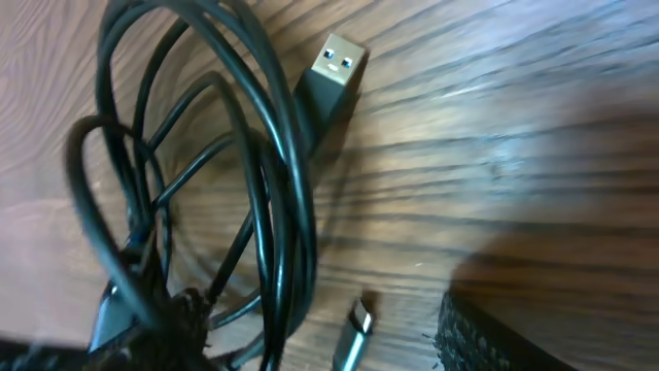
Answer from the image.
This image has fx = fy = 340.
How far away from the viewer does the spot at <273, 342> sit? 4 in
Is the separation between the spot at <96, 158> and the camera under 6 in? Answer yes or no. No
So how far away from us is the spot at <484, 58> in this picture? 3 in
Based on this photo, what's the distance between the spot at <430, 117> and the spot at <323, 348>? 4 in
